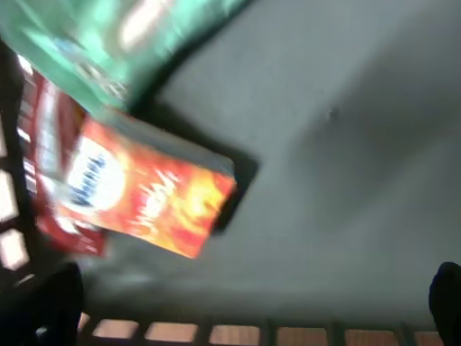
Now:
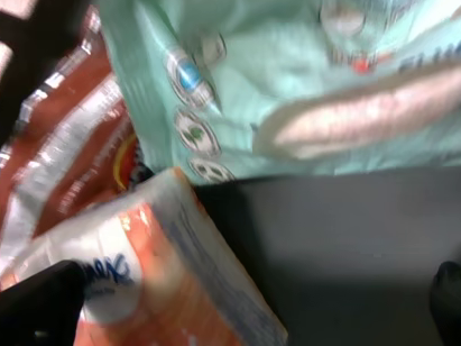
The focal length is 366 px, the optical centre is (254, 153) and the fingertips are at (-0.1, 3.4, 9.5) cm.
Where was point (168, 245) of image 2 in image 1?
[115, 134]
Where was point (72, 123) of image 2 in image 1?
[44, 119]
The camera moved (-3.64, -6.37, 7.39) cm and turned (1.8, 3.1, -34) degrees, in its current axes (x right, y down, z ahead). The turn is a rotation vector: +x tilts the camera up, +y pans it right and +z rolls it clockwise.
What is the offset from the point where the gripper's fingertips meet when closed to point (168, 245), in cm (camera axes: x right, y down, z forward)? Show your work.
In image 1: (115, 134)
Lens distortion: small
Corrected for the turn = (115, 134) rotated by (-1.8, -3.1, 34) degrees = (126, 63)
Shift in y = 63 - 245 = -182 px
Pixels from centre = 63 - 153 = -90 px
Depth = (focal length * move down - pixels from centre * move ahead) / shift = (366 * (-6.37) - (-90) * 7.39) / (-182) = (-2331.42 - (-665.1)) / (-182) = -1666.32 / (-182) = 9.2 cm
Right of the camera = (x - centre x) * depth / focal length = (168 - 254) * 9.2 / 366 = -2.2 cm
Down from the camera = (y - centre y) * depth / focal length = (245 - 153) * 9.2 / 366 = 2.3 cm
Offset = (right, down, depth) - fingertips = (-2.2, 2.3, 9.2) - (-0.1, 3.4, 9.5) = (-2.1, -1.1, -0.3) cm
If I closed now, would that point be between the fingertips? maybe
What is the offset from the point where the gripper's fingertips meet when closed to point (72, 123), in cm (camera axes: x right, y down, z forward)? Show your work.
In image 1: (44, 119)
Lens distortion: small
Corrected for the turn = (44, 119) rotated by (-1.8, -3.1, 34) degrees = (73, 9)
Shift in y = 9 - 123 = -114 px
Pixels from centre = 9 - 153 = -144 px
Depth = (focal length * move down - pixels from centre * move ahead) / shift = (366 * (-6.37) - (-144) * 7.39) / (-114) = (-2331.42 - (-1064.16)) / (-114) = -1267.26 / (-114) = 11.1 cm
Right of the camera = (x - centre x) * depth / focal length = (72 - 254) * 11.1 / 366 = -5.5 cm
Down from the camera = (y - centre y) * depth / focal length = (123 - 153) * 11.1 / 366 = -0.9 cm
Offset = (right, down, depth) - fingertips = (-5.5, -0.9, 11.1) - (-0.1, 3.4, 9.5) = (-5.4, -4.3, 1.6) cm
If I closed now, would that point be between the fingertips? no
